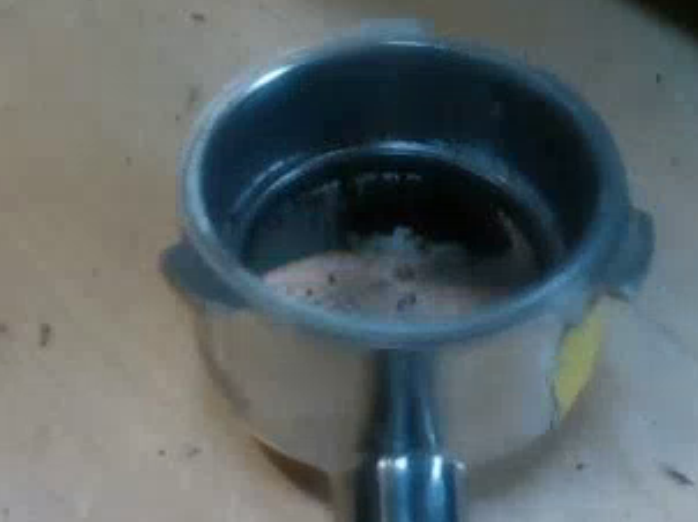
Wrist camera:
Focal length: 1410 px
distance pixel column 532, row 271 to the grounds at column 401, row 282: 2.0 centimeters
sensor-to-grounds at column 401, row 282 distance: 21.4 centimeters
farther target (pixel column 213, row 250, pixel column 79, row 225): Pixel column 79, row 225
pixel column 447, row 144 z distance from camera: 21.4 centimeters
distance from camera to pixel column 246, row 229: 20.9 centimeters
